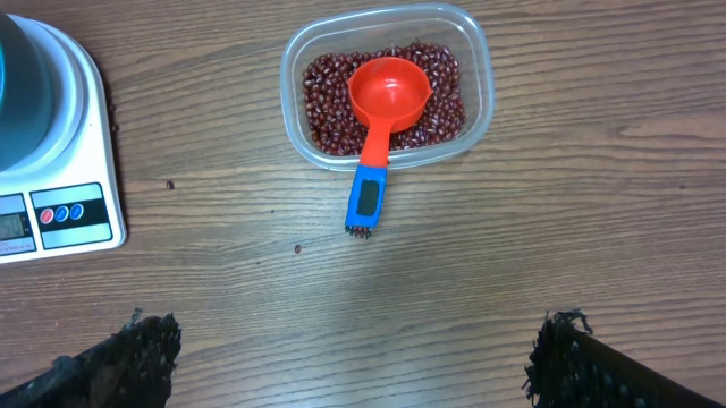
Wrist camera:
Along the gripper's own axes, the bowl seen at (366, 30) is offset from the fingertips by 4 millimetres right, 75 millimetres up and 247 millimetres forward.
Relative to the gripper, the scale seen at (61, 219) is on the left.
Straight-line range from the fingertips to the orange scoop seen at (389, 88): 257 millimetres.
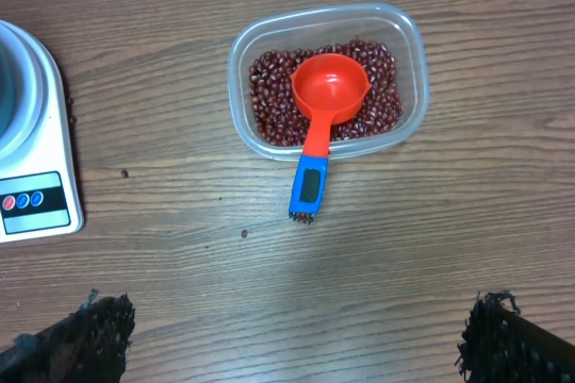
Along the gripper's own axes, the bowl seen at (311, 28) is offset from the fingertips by 6 millimetres right, 75 millimetres up and 247 millimetres forward.
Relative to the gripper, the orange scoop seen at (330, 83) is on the right.
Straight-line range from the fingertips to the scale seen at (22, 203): 370 millimetres.
